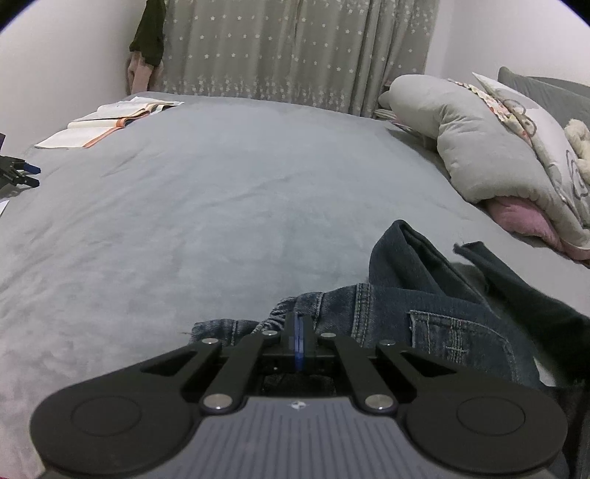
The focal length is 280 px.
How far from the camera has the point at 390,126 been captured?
1.24 metres

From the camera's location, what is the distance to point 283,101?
200.7cm

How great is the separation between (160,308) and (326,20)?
2410 mm

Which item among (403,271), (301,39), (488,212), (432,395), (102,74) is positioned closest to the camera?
(432,395)

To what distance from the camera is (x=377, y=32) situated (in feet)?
5.42

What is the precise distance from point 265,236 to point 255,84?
2.14 m

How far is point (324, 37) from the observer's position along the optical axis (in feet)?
5.59

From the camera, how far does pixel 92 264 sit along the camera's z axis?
25.0 centimetres

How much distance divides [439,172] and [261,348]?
0.85m

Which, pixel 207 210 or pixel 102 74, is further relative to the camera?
pixel 102 74

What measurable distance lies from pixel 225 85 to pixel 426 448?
2464mm

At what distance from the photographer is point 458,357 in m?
0.15

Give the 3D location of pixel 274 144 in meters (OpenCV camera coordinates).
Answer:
(-0.054, -0.275, 0.643)

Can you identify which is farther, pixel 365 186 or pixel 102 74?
pixel 102 74

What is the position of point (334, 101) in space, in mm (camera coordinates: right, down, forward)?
(319, -1310, 2071)

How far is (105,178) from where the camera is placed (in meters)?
0.41

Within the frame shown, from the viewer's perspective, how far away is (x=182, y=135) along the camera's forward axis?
25.16 inches

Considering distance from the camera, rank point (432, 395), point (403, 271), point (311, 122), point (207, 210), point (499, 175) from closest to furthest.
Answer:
point (432, 395)
point (403, 271)
point (207, 210)
point (499, 175)
point (311, 122)

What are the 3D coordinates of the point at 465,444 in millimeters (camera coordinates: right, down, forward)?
(36, 40, 40)

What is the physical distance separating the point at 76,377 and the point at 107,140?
0.71 meters

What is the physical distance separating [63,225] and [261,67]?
2.17 metres

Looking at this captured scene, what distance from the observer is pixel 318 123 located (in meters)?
0.95

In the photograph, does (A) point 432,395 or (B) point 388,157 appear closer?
(A) point 432,395
